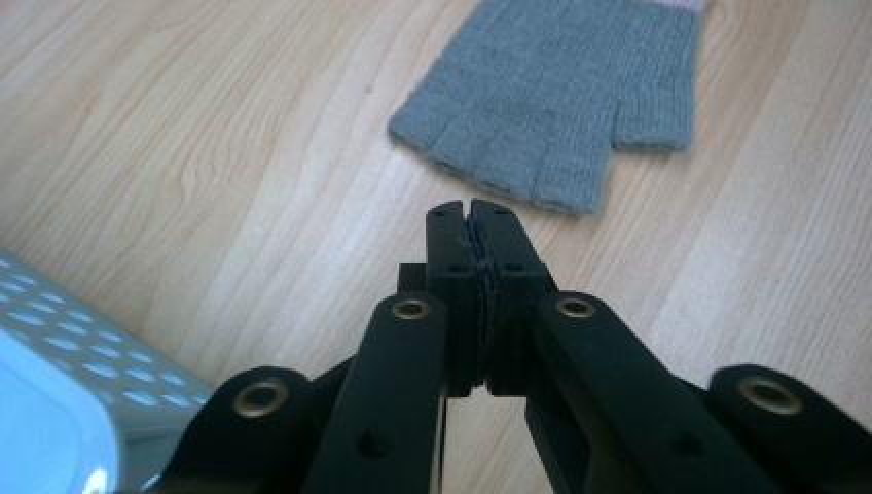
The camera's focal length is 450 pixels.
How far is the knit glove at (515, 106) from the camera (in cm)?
19.2
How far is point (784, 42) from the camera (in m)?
0.193
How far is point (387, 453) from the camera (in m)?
0.050
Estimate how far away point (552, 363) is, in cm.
7.0
